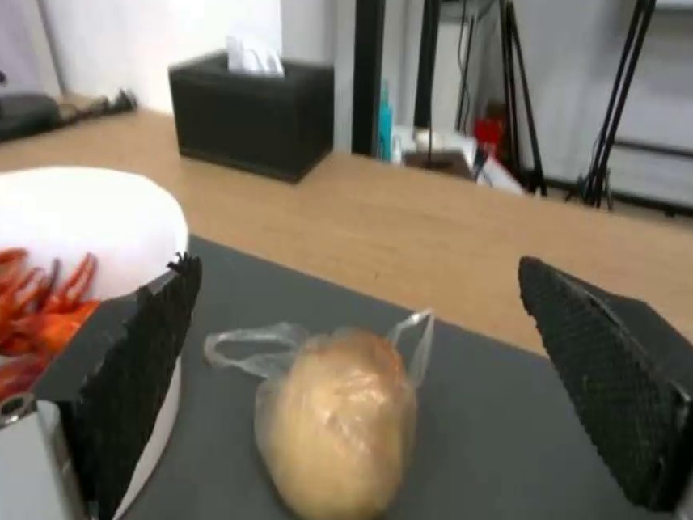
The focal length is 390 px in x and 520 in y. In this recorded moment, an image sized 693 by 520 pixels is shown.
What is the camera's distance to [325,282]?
0.371m

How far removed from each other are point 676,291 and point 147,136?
721 mm

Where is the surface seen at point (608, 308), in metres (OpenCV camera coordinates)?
(0.062, 0.009, 0.095)

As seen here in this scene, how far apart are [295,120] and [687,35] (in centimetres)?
252.8

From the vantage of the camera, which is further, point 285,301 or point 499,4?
point 499,4

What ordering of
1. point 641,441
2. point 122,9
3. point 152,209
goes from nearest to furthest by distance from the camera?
point 641,441, point 152,209, point 122,9

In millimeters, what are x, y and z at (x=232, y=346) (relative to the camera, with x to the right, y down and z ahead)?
(-89, 51, 309)

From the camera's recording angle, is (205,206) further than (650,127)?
No

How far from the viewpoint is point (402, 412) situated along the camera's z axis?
0.209 meters

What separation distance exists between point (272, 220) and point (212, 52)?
30.9cm

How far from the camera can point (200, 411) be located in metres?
0.264

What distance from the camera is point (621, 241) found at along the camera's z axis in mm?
437

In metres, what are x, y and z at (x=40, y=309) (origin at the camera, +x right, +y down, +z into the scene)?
(-0.225, 0.027, 0.283)

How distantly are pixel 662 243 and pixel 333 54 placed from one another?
57.8 centimetres

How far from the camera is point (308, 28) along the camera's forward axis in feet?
2.238

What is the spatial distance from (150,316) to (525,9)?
2786mm

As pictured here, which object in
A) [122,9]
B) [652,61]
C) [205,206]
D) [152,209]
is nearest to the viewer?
[152,209]

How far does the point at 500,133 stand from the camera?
234.2 centimetres

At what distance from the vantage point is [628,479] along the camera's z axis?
3.39 inches

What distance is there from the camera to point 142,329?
95mm

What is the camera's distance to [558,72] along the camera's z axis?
2.425m

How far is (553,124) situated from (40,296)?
2802mm

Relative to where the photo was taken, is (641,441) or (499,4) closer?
(641,441)
